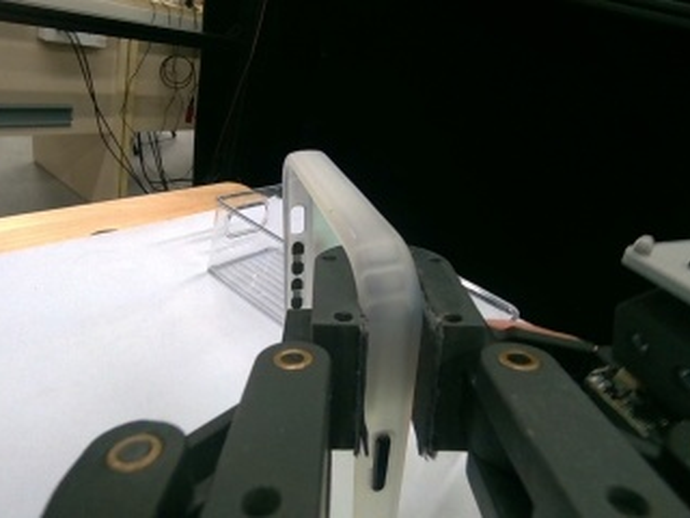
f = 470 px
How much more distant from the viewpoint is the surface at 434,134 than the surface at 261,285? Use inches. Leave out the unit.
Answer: 30.4
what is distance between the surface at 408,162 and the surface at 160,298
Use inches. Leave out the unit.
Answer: 38.3
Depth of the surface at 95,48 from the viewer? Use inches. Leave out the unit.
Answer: 52.4
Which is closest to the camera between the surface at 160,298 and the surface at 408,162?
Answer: surface at 160,298
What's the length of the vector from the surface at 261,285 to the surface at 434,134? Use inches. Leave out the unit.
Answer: 35.1
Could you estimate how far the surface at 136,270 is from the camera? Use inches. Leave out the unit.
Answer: 15.8
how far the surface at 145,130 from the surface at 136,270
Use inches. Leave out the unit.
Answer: 54.0
